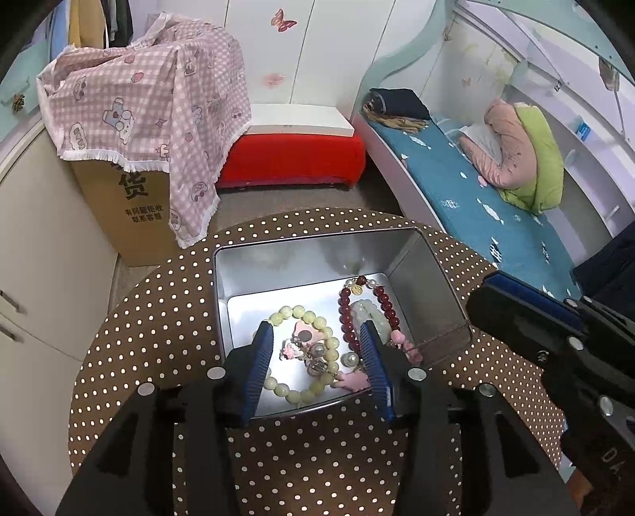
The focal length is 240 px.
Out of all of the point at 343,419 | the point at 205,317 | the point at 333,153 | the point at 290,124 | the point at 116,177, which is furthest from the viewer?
the point at 333,153

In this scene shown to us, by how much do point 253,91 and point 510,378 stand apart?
1459 mm

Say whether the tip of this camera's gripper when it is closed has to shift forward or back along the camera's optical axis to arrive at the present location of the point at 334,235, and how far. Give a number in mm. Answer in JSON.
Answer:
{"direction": "forward", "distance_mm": 22}

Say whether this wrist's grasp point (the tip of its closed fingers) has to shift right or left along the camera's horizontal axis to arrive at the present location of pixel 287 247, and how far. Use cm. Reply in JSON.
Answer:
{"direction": "left", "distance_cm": 1.9}

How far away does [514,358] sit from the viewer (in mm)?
202

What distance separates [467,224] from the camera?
78.9cm

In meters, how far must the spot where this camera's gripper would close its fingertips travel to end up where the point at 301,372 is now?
0.055

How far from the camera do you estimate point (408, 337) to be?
191mm

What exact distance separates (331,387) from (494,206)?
120.8cm

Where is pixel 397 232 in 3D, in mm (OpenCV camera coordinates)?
(57, -24, 171)

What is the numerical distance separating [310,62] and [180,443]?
145.8 cm

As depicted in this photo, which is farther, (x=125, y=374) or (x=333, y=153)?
(x=333, y=153)

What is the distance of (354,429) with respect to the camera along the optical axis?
149 mm

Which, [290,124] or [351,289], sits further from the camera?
[290,124]

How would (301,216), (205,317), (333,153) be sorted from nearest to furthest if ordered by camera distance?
(205,317)
(301,216)
(333,153)

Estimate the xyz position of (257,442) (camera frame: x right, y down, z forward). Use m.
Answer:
(-0.042, 0.120, 0.133)

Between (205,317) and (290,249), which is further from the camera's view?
(205,317)

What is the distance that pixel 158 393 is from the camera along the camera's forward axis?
62mm

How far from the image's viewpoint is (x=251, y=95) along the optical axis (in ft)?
3.432

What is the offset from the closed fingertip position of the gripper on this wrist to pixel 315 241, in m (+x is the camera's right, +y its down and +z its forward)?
(-0.002, -0.050, 0.021)

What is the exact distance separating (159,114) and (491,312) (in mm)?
653

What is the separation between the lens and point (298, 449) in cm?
13.5

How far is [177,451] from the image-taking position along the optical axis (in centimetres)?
11.3

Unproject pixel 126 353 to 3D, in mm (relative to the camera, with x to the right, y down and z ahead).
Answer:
(-152, 68, 140)

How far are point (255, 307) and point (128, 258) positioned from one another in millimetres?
1003

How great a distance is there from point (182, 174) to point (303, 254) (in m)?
0.504

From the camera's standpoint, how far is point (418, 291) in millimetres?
180
